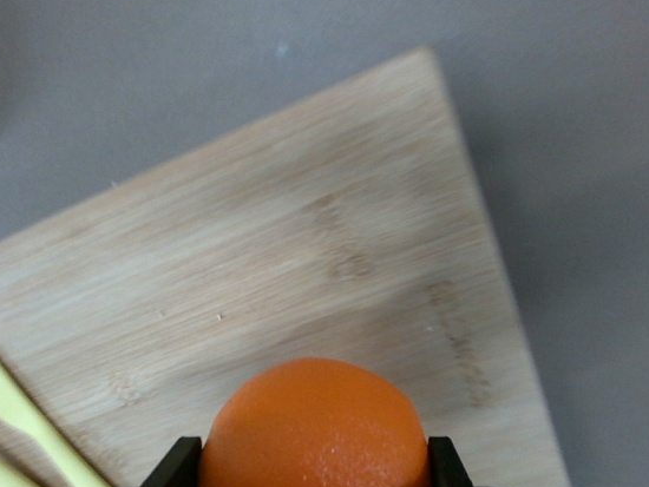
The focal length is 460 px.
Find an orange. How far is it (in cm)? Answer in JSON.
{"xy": [314, 469], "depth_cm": 12.4}
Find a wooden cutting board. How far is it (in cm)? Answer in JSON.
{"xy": [325, 232], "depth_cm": 18.1}
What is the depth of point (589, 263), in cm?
19.6
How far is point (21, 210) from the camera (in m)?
0.195
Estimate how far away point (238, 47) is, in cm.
16.8
